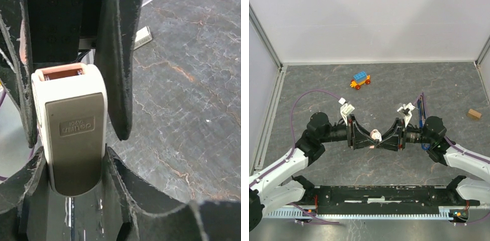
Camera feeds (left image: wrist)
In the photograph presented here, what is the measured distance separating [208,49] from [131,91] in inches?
13.49

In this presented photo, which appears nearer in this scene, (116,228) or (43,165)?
(116,228)

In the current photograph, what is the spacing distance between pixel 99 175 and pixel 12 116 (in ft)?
1.943

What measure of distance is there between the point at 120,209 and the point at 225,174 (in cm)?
28.2

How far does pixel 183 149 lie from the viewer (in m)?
0.368

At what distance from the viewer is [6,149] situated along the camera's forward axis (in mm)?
587

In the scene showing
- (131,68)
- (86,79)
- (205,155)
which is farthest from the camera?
(205,155)

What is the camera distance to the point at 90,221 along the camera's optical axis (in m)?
0.372

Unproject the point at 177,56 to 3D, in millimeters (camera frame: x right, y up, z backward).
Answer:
(94, 109, -474)

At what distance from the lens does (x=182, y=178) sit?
0.345 metres

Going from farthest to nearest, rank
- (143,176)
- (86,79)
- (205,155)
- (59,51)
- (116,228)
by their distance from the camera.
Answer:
(143,176), (205,155), (59,51), (86,79), (116,228)

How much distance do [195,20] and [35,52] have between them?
1.306 feet

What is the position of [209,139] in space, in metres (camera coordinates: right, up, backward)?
(0.110, -0.025, -0.358)

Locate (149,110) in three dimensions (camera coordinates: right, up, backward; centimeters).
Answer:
(4.4, 1.5, -43.5)

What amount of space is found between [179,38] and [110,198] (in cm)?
45.8

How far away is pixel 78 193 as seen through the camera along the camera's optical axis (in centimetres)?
13.6

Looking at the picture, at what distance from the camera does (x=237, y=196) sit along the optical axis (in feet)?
0.999

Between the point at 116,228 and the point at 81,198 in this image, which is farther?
the point at 81,198

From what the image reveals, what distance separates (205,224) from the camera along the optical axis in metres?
0.034

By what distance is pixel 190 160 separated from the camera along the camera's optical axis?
1.163 feet

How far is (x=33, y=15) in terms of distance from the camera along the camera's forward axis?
6.32 inches

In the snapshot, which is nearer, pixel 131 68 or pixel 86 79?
pixel 86 79
